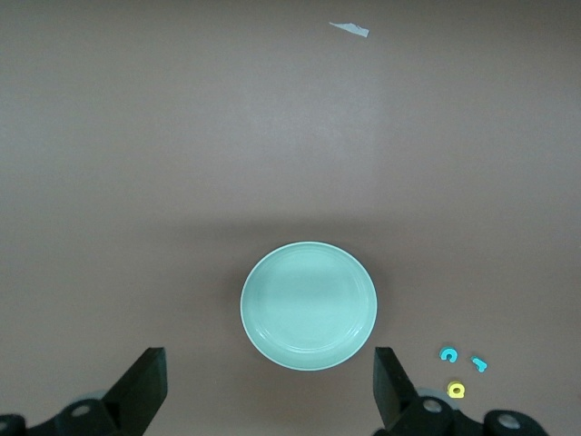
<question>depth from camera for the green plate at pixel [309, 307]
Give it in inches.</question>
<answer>20.9</answer>
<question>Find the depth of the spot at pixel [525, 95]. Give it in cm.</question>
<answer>48.7</answer>
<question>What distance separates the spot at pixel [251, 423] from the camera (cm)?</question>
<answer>57.0</answer>
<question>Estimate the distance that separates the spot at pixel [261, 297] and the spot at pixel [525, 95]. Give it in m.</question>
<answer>0.472</answer>
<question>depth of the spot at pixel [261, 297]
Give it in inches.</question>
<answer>20.8</answer>
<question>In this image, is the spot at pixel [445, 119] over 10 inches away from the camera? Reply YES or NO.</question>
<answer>YES.</answer>
